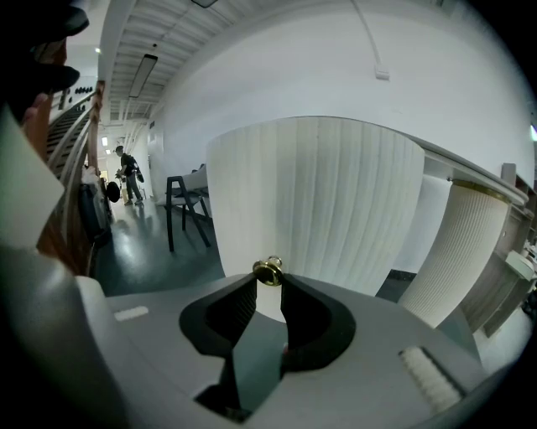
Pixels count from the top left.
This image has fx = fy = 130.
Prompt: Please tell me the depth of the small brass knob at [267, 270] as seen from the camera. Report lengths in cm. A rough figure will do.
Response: 10 cm from the camera.

